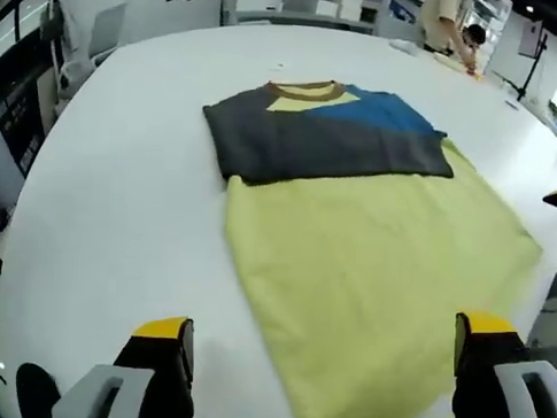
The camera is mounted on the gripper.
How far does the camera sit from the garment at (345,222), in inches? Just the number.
8
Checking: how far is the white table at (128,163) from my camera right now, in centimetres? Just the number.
26
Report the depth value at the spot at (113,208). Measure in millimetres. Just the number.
210
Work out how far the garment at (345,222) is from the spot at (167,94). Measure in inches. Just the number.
17
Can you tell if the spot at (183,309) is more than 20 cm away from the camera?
no
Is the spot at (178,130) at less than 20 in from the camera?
yes
